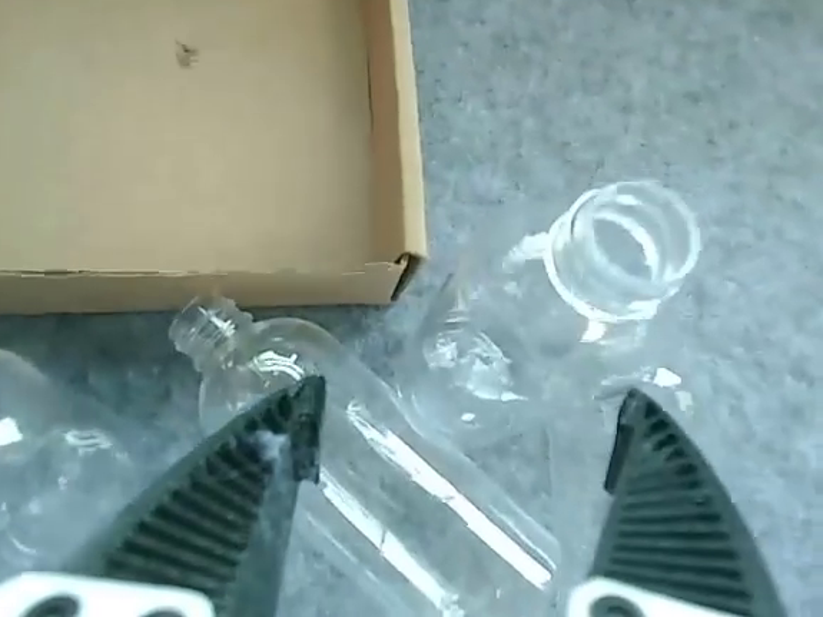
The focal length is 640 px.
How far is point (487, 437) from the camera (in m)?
0.192
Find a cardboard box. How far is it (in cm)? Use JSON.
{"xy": [162, 116], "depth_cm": 21.7}
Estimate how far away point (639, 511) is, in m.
0.092
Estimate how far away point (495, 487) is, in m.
0.188
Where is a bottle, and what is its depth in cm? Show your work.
Pixel: (404, 517)
Endpoints: (299, 530), (404, 417)
Span in the image = √((404 - 299)² + (530 - 417)²) = 154 px
Physical span ≈ 4.3 cm
Depth = focal length · physical span / span in the image = 640 · 4.3 / 154 = 17.9 cm
